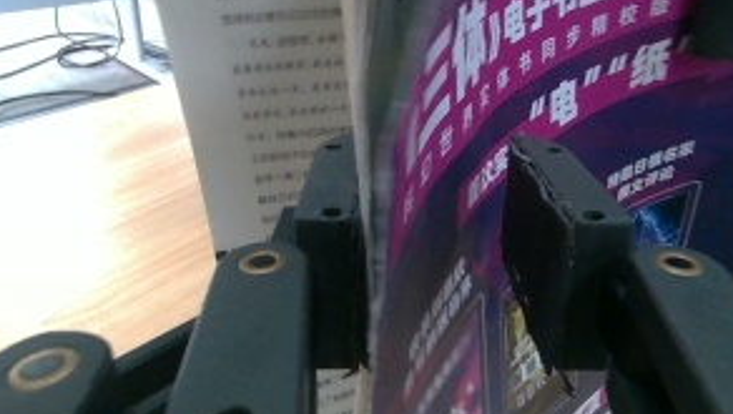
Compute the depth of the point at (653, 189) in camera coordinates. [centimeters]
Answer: 16.8
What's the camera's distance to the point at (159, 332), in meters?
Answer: 0.280
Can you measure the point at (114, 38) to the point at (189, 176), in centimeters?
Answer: 194.1
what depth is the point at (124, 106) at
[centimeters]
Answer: 47.1
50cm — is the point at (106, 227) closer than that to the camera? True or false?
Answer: true
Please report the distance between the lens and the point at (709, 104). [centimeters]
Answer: 15.7
